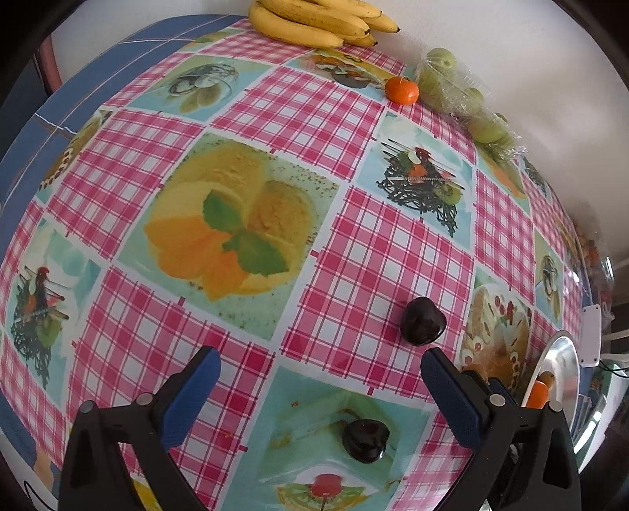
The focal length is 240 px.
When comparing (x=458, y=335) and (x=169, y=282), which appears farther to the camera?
(x=458, y=335)

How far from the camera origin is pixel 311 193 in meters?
0.155

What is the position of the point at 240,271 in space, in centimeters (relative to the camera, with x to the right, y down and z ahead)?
(-4.5, -0.3, 13.3)

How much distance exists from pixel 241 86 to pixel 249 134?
0.252 feet

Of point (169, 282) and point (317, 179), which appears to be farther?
point (317, 179)

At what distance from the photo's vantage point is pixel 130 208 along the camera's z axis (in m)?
0.123

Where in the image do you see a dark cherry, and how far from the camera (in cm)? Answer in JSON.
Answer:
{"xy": [366, 440], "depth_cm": 10.6}

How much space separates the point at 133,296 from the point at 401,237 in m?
0.182

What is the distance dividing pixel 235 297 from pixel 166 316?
0.142ft

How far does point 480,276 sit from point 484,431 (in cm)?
16.1

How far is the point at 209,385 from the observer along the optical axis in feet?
0.300

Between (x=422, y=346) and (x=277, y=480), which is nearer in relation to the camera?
(x=277, y=480)

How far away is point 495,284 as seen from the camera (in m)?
0.180

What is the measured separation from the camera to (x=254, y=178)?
0.487 ft

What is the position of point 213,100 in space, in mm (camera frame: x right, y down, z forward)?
(-94, -159, 158)

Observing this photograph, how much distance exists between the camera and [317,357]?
0.431 ft

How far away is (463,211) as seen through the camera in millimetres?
190

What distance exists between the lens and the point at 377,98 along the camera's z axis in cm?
20.2
